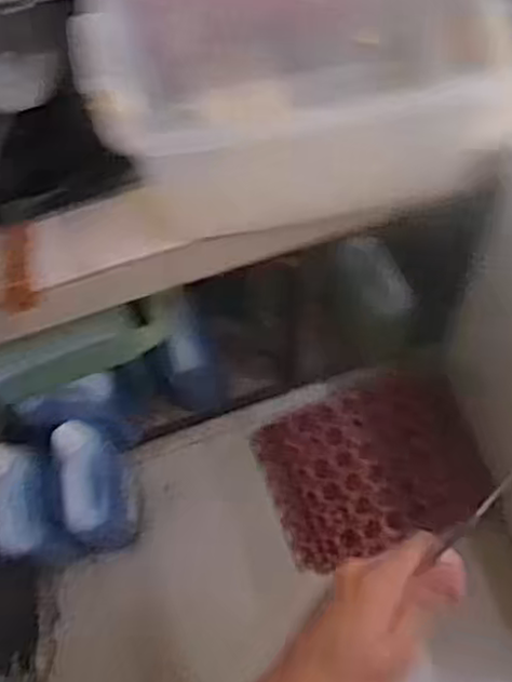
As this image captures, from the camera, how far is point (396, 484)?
4.975 ft

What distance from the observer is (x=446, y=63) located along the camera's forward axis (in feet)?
2.931

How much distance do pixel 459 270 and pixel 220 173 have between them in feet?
2.204

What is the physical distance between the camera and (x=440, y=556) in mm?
466

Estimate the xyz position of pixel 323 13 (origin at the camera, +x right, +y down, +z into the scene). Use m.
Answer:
(0.081, -0.388, 0.886)

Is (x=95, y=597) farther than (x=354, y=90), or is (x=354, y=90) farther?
(x=95, y=597)

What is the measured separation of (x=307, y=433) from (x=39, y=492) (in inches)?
20.30

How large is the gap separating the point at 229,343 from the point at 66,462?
42.8cm

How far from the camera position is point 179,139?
0.907 metres

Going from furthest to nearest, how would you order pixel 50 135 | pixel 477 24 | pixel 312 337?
pixel 312 337
pixel 50 135
pixel 477 24

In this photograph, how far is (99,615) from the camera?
63.48 inches

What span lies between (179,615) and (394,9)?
51.60 inches

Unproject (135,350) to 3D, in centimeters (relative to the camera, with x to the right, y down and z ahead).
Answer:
(-23.1, 1.6, 151.7)

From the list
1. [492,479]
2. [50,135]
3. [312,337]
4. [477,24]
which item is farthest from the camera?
[312,337]

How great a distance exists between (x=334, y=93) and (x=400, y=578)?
645mm

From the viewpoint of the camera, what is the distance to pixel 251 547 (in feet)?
5.807

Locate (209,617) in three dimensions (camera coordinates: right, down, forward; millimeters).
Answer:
(-98, 596, 1721)

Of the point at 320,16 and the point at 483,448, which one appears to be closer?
the point at 320,16

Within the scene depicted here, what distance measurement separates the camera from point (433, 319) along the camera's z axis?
1489mm

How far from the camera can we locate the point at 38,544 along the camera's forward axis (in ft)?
4.817

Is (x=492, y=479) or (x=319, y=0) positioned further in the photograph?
(x=492, y=479)

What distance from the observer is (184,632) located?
1696 millimetres

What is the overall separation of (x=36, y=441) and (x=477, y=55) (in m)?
1.009
